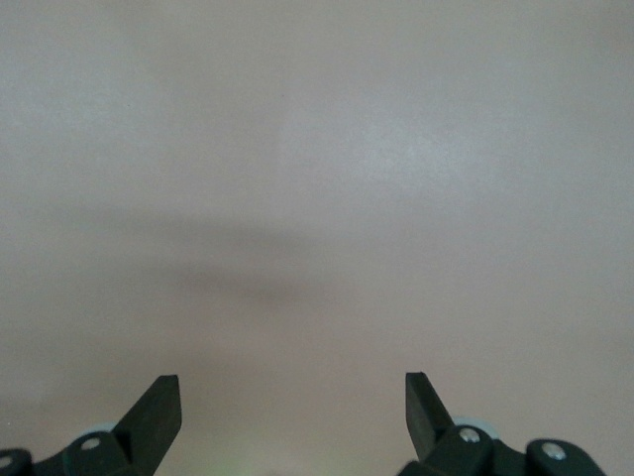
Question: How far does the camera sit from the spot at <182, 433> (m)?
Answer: about 0.669 meters

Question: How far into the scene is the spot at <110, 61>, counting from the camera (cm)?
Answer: about 58.6 centimeters

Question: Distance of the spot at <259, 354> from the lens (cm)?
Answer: about 64.1 centimeters

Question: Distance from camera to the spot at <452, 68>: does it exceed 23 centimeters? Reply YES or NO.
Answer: YES

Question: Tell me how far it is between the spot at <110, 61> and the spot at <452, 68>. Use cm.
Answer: about 51.9 centimeters

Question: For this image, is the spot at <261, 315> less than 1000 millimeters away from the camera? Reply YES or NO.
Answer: YES

